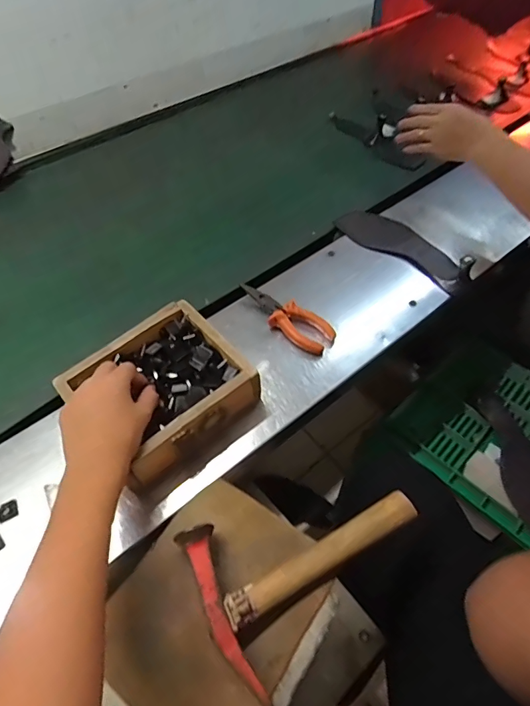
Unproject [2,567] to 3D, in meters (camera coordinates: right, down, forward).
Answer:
(-0.256, 0.209, 0.414)

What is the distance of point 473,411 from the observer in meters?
0.747

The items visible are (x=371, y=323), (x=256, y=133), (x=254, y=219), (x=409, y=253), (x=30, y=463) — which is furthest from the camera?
(x=256, y=133)

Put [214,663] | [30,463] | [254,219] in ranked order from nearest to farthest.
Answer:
[214,663]
[30,463]
[254,219]

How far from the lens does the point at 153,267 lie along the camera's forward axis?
29.34 inches

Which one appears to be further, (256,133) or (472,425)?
(256,133)

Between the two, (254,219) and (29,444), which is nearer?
(29,444)

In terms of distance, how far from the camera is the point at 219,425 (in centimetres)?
48.4

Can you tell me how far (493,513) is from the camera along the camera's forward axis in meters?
0.646

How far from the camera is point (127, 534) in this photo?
0.507 metres

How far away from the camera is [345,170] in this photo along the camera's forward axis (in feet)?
2.750

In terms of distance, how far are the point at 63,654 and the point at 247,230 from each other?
28.49 inches

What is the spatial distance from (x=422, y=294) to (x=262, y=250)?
1.043 feet

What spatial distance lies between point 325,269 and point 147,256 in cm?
31.3

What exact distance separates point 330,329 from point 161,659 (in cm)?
39.5

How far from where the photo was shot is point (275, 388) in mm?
531

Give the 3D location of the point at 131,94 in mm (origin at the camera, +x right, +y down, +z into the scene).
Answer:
(-348, -672, 1104)

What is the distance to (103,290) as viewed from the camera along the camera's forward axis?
0.732 metres

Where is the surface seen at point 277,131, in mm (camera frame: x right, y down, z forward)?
(27, -487, 937)

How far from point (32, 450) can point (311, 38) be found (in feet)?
5.413

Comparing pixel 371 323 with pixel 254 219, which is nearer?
pixel 371 323

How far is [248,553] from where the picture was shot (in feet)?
1.273

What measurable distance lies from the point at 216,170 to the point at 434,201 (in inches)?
16.80
